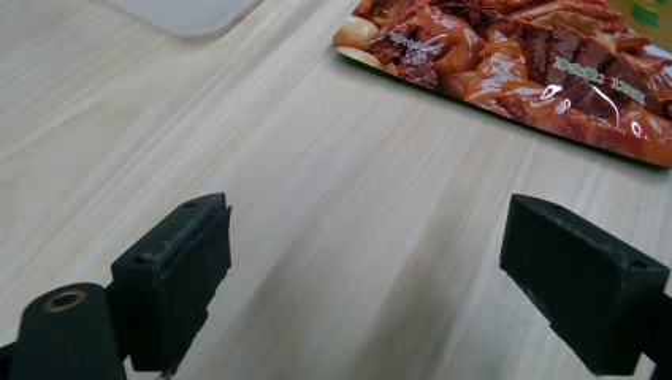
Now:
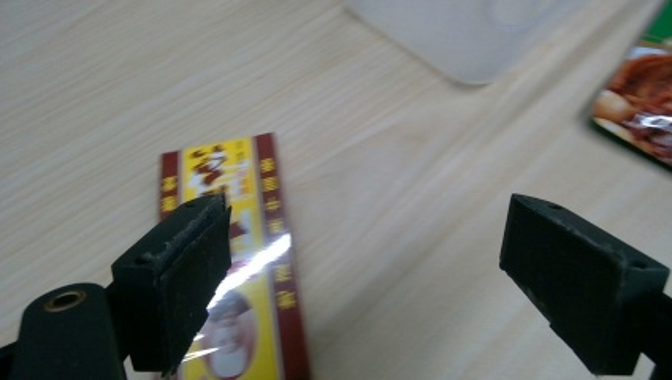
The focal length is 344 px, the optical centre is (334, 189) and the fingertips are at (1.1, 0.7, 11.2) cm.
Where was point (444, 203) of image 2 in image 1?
[155, 188]
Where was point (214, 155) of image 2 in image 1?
out of view
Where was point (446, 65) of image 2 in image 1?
[171, 20]
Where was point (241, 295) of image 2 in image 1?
out of view
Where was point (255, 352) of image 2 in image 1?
out of view
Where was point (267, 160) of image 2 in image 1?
out of view
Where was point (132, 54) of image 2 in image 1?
out of view
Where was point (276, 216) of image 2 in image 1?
out of view
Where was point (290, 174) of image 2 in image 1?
out of view
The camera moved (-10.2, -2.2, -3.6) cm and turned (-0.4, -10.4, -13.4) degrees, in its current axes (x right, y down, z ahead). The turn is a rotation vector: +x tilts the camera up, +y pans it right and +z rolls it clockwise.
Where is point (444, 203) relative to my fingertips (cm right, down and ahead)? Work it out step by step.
Same point in image 1: (155, 188)
Lens distortion: small
Corrected for the turn = (155, 188) rotated by (0.4, 10.4, 13.4) degrees = (233, 154)
Disparity in x = 233 - 444 = -211 px
Pixels from centre = 233 - 334 = -101 px
Depth = (focal length · move right - pixels from centre · move ahead) / disparity = (344 · (-10.2) - (-101) · (-3.6)) / (-211) = (-3508.8 - 363.6) / (-211) = -3872.4 / (-211) = 18.4 cm
Right of the camera = (x - centre x) · depth / focal length = (444 - 334) · 18.4 / 344 = 5.9 cm
Down from the camera = (y - centre y) · depth / focal length = (203 - 189) · 18.4 / 344 = 0.7 cm
From the fingertips = (right, down, depth) - fingertips = (5.9, 0.7, 18.4) - (1.1, 0.7, 11.2) = (4.8, 0.0, 7.2) cm
Is that point where the fingertips would close? no
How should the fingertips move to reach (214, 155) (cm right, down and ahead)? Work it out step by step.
Same point in image 1: out of view, so can't triangulate
Depth ≈ 17.2 cm
Right of the camera = (x - centre x) · depth / focal length = (214 - 334) · 17.2 / 344 = -6.0 cm
Down from the camera = (y - centre y) · depth / focal length = (155 - 189) · 17.2 / 344 = -1.7 cm
From the fingertips = (right, down, depth) - fingertips = (-6.0, -1.7, 17.2) - (1.1, 0.7, 11.2) = (-7.1, -2.4, 6.0) cm
Is that point where the fingertips would close? no
